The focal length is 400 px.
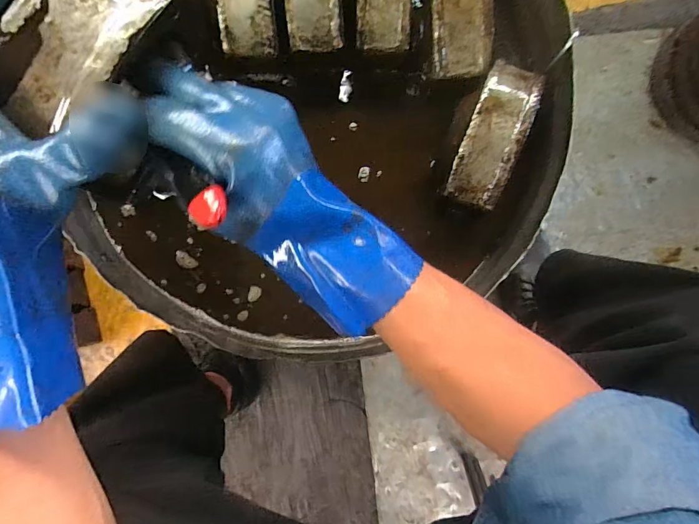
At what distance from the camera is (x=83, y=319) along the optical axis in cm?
81.0

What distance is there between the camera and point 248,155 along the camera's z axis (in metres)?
0.24

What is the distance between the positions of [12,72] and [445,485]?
92.0 centimetres

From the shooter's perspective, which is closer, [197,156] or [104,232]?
[197,156]

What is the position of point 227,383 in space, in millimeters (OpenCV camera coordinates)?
(-212, 212, 688)

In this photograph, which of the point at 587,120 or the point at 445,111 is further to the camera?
the point at 587,120

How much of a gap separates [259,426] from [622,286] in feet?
2.26

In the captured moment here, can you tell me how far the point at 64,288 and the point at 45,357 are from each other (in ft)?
0.16

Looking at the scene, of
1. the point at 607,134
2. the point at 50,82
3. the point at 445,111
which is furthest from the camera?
the point at 607,134

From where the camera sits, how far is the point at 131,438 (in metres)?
0.38

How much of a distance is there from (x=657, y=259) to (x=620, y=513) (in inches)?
34.07

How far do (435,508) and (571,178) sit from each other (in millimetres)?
740

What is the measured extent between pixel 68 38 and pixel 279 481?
830mm

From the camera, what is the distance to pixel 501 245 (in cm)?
48.6

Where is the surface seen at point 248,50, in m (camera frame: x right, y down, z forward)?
(-0.111, -0.233, 0.435)

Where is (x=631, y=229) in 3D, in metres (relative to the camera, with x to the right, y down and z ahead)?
(0.607, -0.069, 0.850)

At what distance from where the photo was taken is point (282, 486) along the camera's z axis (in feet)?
2.68

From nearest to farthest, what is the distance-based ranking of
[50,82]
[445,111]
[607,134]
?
[50,82] → [445,111] → [607,134]

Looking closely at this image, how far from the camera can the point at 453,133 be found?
461 millimetres

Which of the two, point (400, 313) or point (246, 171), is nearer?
point (246, 171)

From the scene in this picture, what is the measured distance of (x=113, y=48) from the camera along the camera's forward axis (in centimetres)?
22.8

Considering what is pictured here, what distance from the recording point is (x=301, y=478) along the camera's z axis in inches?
32.26

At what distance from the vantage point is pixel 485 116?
416 mm
